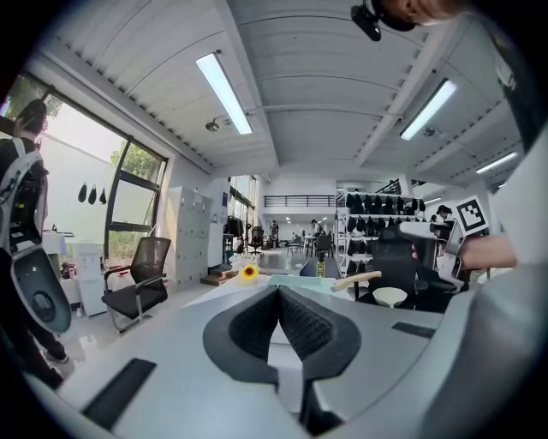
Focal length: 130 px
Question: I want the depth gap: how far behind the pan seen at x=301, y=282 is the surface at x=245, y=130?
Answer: roughly 1.18 metres

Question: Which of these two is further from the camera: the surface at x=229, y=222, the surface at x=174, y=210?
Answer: the surface at x=229, y=222

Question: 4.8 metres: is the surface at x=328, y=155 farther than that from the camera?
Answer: no

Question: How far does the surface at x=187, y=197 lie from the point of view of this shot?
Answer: roughly 2.10 metres

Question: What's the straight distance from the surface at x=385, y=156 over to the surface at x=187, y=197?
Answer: roughly 4.37 metres

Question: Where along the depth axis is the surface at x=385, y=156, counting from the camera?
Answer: roughly 2.33 metres

